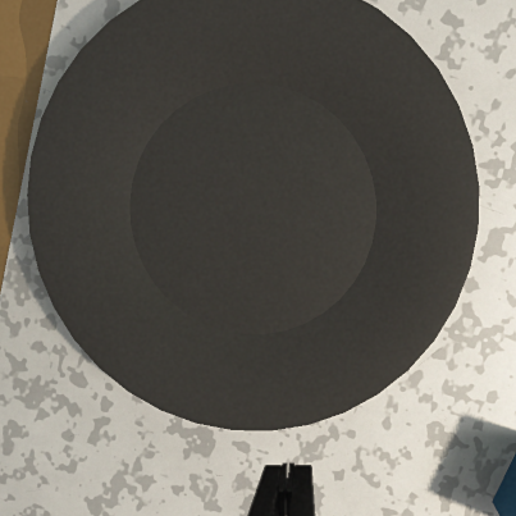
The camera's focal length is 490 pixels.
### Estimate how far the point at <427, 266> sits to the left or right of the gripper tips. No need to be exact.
7 centimeters right or so.

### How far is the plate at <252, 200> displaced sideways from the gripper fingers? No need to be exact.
3 centimeters left to line up with the plate at <252, 200>.

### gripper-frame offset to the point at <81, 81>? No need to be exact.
I'd say 12 centimeters left, 15 centimeters up and 12 centimeters forward.

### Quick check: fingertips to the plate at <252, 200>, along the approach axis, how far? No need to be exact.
13 centimeters or so.

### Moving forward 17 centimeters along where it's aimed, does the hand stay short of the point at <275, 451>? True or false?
false

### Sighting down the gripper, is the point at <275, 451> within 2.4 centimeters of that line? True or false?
false

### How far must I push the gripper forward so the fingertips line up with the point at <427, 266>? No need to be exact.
Roughly 12 centimeters.

